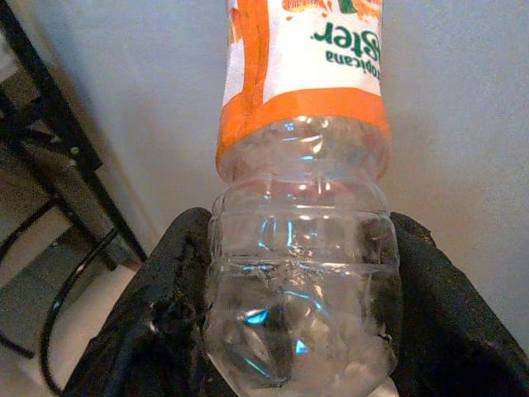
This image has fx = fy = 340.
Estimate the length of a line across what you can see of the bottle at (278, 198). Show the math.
Real size ≈ 4.1 cm
Edges: (217, 198), (384, 198)
Apparent size = 384 - 217 = 167 px
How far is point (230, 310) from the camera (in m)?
0.069
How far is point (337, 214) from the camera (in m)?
0.072
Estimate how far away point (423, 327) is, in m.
0.065
